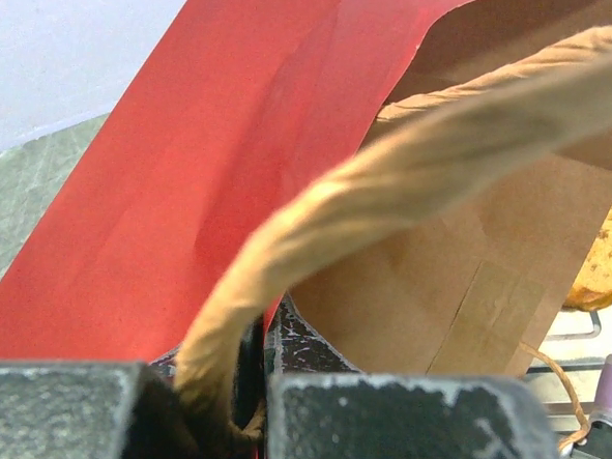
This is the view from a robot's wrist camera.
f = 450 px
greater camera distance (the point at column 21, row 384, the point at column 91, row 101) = point at column 91, row 101
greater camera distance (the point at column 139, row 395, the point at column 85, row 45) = point at column 85, row 45
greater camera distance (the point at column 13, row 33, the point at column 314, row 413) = point at column 13, row 33
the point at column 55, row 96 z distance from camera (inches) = 18
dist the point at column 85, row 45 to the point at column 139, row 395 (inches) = 19
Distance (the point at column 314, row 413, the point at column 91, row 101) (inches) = 20
